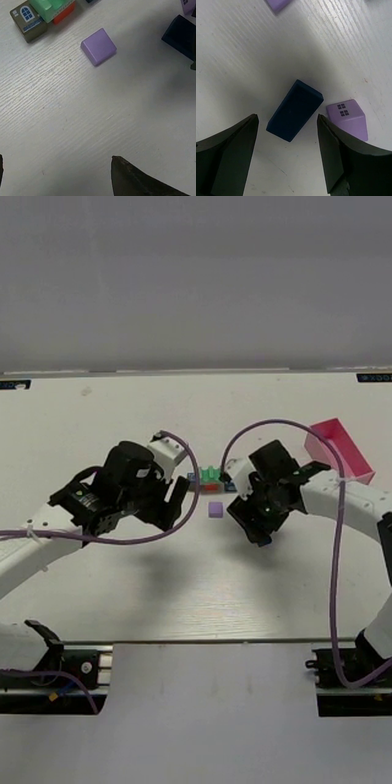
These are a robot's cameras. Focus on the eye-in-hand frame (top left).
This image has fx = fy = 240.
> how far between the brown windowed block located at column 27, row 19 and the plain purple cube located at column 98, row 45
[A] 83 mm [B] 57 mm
A
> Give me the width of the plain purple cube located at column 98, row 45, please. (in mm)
33 mm
